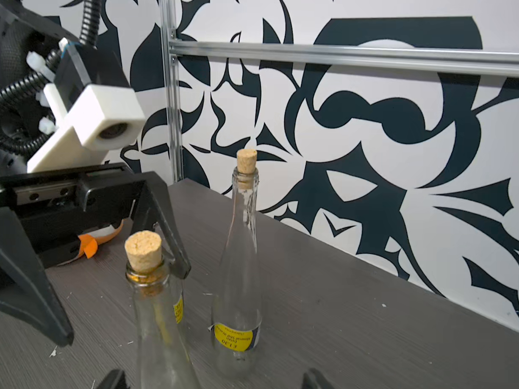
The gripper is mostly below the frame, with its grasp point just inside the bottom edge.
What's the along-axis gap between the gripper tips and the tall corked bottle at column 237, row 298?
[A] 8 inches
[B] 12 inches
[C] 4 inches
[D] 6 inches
[A] 8 inches
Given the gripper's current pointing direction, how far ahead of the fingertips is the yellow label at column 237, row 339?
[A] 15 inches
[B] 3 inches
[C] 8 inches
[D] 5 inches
[C] 8 inches
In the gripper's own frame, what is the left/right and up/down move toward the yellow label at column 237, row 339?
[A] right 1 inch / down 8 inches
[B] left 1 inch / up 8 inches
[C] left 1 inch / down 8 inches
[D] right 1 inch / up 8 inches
[A] right 1 inch / down 8 inches
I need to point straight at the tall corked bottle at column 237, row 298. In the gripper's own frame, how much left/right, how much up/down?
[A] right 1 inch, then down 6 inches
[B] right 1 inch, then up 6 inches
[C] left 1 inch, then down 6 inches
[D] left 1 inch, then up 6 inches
[A] right 1 inch, then down 6 inches
